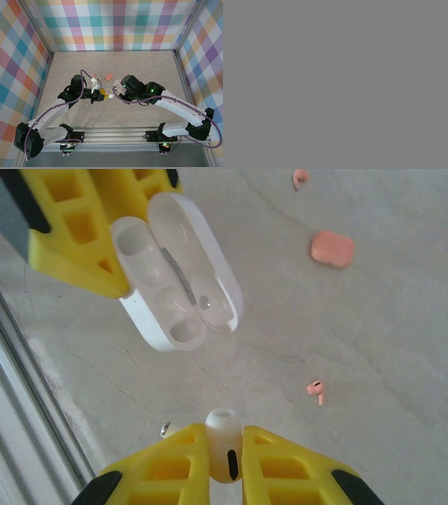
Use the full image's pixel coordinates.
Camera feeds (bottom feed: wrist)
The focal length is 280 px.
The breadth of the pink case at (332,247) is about 5.9 cm.
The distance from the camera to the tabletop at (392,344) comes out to 38.4 cm.
